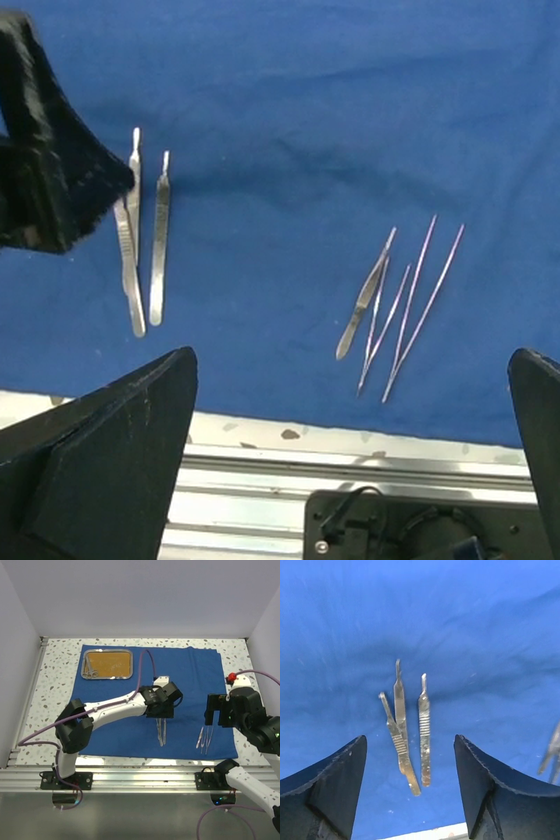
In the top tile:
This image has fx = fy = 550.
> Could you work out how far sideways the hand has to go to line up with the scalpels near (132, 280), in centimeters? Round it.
left by 16 cm
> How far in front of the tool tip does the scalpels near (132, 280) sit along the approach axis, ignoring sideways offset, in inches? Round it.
7 in
